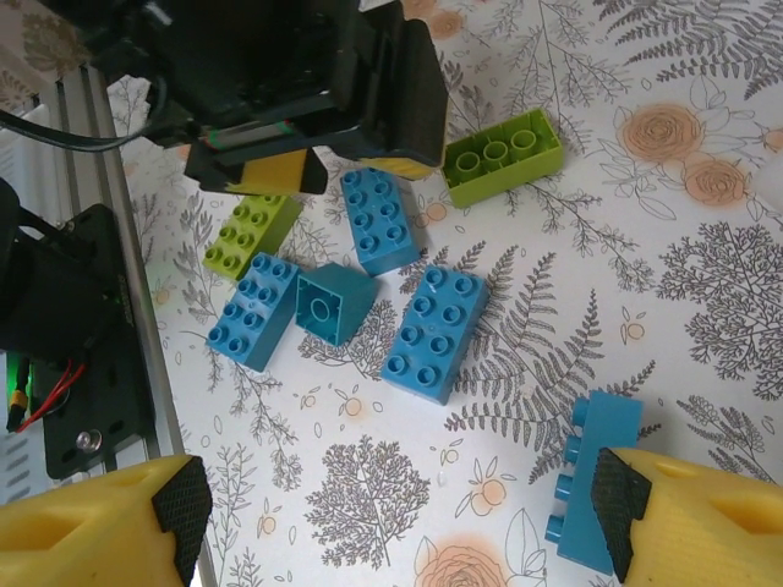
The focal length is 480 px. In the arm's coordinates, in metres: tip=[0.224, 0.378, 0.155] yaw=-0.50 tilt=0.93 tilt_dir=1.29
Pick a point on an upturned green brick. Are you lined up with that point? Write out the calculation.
Upturned green brick: at (502, 153)
Going straight down, the gripper lands at: (489, 504)
Gap right in the image ≈ 0.029 m
Gap up in the image ≈ 0.180 m
Image right, in the arm's axes = (cos(yaw), sin(yaw)) = (cos(-0.50), sin(-0.50)) = (0.878, -0.479)
Image up, in the arm's axes = (-sin(yaw), cos(yaw)) = (0.479, 0.878)
Move = gap right × image right + gap up × image up = 0.029 × (0.878, -0.479) + 0.180 × (0.479, 0.878) = (0.112, 0.144) m
New position = tip + move = (0.224, 0.378) + (0.112, 0.144) = (0.336, 0.522) m
Distance to move = √(0.112² + 0.144²) = 0.182 m
Lined up (within 0.02 m)? 0.182 ≥ 0.02, so no
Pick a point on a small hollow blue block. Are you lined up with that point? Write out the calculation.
Small hollow blue block: at (333, 303)
Going straight down, the gripper lands at: (489, 504)
Gap right in the image ≈ -0.070 m
Gap up in the image ≈ 0.102 m
Image right, in the arm's axes = (cos(yaw), sin(yaw)) = (cos(-0.50), sin(-0.50)) = (0.878, -0.479)
Image up, in the arm's axes = (-sin(yaw), cos(yaw)) = (0.479, 0.878)
Move = gap right × image right + gap up × image up = -0.070 × (0.878, -0.479) + 0.102 × (0.479, 0.878) = (-0.013, 0.123) m
New position = tip + move = (0.224, 0.378) + (-0.013, 0.123) = (0.211, 0.501) m
Distance to move = √((-0.013)² + 0.123²) = 0.124 m
Lined up (within 0.02 m)? 0.124 ≥ 0.02, so no
